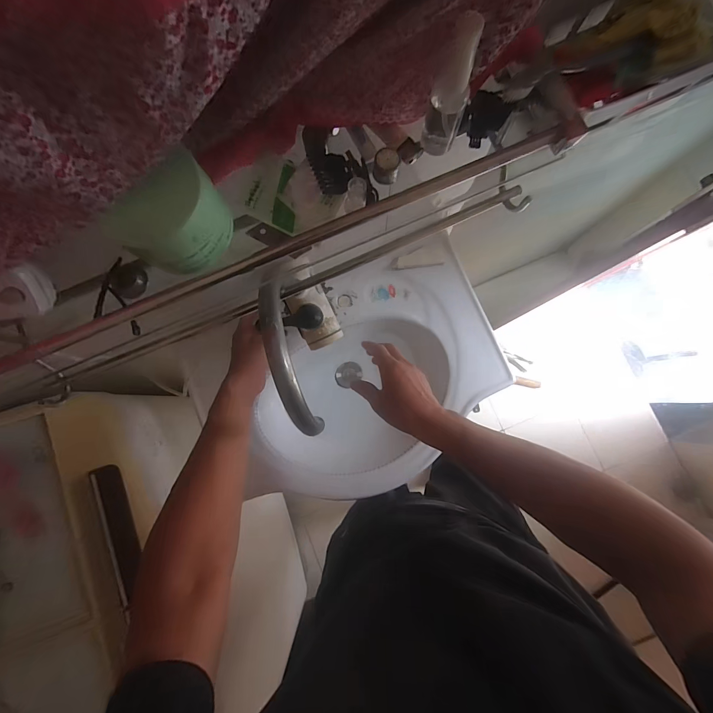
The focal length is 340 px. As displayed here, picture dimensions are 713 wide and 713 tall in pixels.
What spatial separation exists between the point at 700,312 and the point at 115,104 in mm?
1866

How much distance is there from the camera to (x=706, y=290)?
1.300 metres

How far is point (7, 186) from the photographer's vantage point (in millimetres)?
192

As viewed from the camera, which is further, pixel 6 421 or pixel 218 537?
pixel 6 421

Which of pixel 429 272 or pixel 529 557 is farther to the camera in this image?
pixel 429 272

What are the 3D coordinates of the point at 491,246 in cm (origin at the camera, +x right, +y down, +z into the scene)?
(51.8, -42.1, 128.3)

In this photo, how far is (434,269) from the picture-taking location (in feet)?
2.227

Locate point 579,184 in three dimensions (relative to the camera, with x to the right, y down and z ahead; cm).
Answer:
(71.8, -55.3, 107.9)

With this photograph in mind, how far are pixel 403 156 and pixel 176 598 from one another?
0.447 m

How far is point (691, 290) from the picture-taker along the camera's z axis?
1.313 meters

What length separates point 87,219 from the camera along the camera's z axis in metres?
0.231

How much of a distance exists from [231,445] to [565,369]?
1489mm

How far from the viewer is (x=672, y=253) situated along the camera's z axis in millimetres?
1282

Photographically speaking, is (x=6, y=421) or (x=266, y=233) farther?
(x=6, y=421)

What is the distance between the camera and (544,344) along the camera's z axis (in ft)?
4.901

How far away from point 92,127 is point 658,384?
1.989 meters

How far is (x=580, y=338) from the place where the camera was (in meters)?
1.463

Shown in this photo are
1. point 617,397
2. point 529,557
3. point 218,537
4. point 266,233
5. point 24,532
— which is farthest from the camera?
point 617,397

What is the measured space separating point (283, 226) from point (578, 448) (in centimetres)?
151.1

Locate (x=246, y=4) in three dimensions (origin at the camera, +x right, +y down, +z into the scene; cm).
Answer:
(-5.7, -18.2, 17.3)

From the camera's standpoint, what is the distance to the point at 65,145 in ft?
0.641

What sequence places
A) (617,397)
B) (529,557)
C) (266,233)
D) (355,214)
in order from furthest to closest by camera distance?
(617,397)
(529,557)
(266,233)
(355,214)

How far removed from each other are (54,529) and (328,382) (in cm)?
52.6
